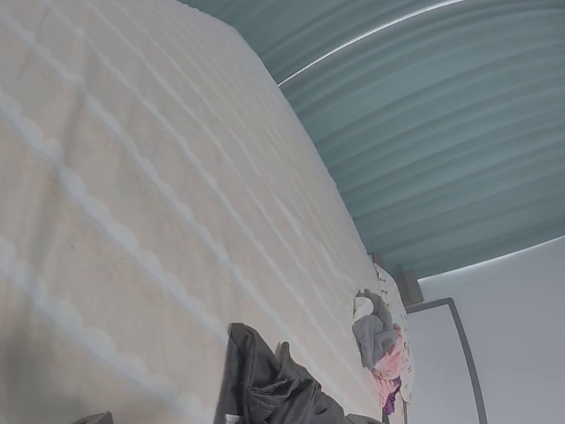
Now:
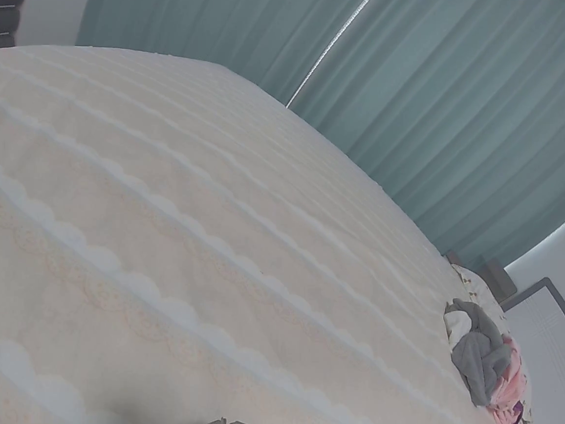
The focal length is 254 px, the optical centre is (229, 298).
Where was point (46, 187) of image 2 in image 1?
[147, 148]
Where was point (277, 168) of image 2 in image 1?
[268, 159]
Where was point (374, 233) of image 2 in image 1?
[320, 224]
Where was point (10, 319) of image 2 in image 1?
[146, 238]
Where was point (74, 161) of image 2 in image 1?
[158, 130]
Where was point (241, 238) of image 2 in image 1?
[247, 213]
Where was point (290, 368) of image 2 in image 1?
[264, 296]
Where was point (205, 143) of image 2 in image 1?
[228, 129]
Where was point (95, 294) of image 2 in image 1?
[185, 232]
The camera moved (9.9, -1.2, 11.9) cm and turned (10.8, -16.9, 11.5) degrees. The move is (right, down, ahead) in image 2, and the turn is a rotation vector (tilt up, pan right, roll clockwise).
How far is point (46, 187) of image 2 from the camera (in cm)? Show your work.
In image 1: (147, 148)
Lens distortion: too large to triangulate
Estimated depth: about 15.0 cm
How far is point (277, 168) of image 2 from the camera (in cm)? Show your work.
In image 1: (268, 159)
Lens distortion: too large to triangulate
Estimated depth: about 37.7 cm
